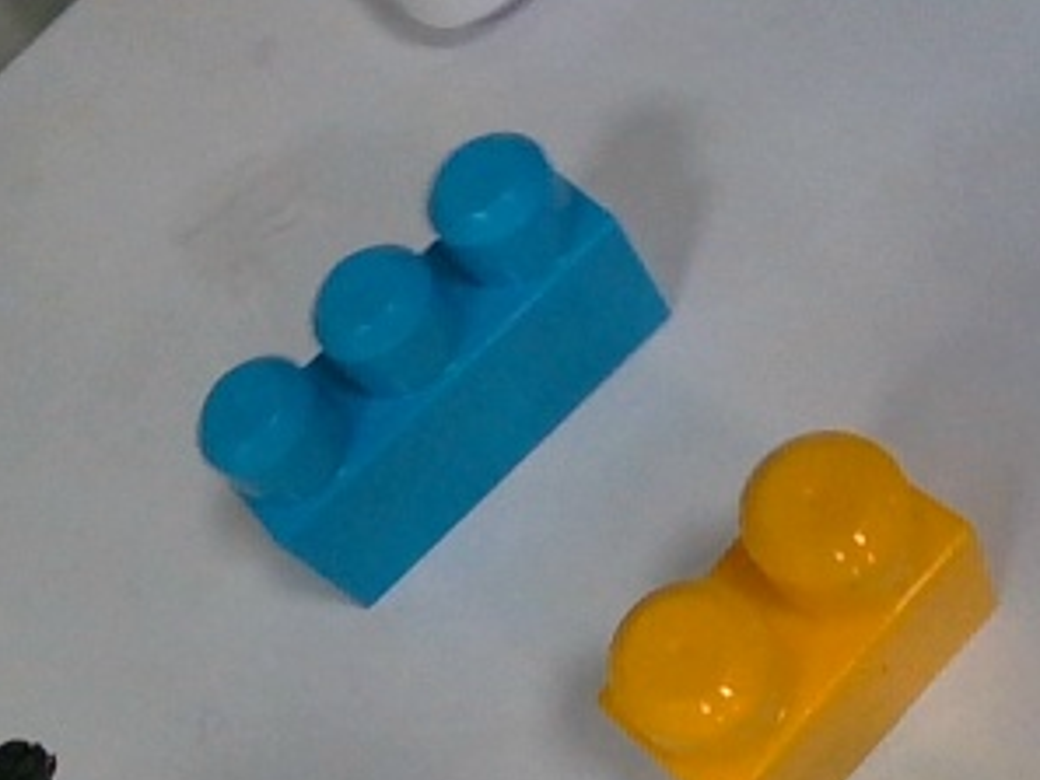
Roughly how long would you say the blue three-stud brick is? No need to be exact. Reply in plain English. Somewhere around 0.10 metres.
